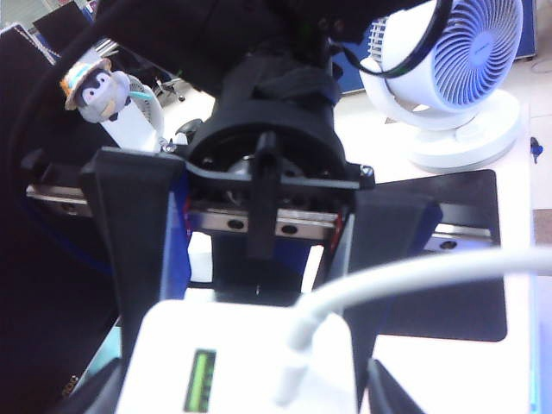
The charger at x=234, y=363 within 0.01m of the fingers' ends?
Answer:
No
